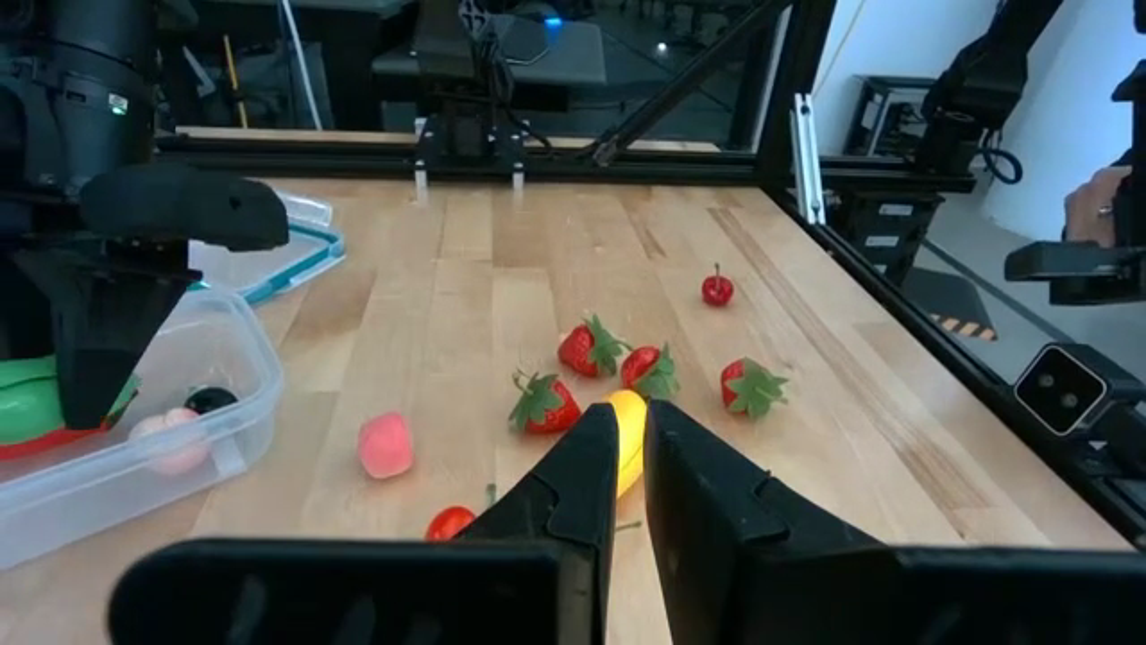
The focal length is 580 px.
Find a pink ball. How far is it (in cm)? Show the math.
Pixel: (384, 436)
Endpoints: (377, 418), (392, 475)
Size in the image = sqrt((392 - 377)^2 + (475 - 418)^2) = 59 px
Actual size ≈ 3.0 cm
Depth = focal length * actual size / size in the image = 580 * 3.0 / 59 = 29.5 cm
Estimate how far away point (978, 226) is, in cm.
278.2
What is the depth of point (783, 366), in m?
0.41
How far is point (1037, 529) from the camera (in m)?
0.30
